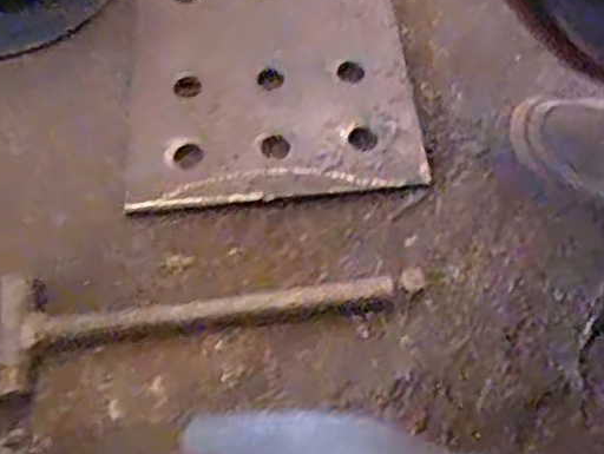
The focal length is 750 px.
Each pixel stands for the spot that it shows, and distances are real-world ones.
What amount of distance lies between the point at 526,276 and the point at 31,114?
1.428ft

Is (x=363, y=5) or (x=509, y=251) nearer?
(x=509, y=251)

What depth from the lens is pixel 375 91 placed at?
0.656 m

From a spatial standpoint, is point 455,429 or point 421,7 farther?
point 421,7

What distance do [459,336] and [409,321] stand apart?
1.45 inches

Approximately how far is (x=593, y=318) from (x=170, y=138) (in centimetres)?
36.7

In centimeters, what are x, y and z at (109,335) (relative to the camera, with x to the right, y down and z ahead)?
(-13.8, 7.6, 55.3)

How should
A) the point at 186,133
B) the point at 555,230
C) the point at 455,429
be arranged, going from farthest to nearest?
the point at 186,133 > the point at 555,230 > the point at 455,429

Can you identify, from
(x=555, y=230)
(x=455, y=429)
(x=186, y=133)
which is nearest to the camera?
(x=455, y=429)

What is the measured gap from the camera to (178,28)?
718 mm

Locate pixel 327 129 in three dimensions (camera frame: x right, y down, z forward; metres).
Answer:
(0.022, -0.085, 0.638)

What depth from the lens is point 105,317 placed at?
21.91 inches

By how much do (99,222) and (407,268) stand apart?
24.9 centimetres

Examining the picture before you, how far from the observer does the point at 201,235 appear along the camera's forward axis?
606 mm

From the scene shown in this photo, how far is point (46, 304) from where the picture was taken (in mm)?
563

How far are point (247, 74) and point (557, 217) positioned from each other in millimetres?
296

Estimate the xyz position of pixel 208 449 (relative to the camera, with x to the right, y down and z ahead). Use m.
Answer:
(-0.040, 0.093, 0.333)

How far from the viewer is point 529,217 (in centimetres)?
58.0

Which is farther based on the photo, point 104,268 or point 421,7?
point 421,7

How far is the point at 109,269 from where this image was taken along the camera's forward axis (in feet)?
1.929

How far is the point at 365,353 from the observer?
1.808 feet

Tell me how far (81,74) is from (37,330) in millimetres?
260

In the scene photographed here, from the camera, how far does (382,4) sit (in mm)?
712
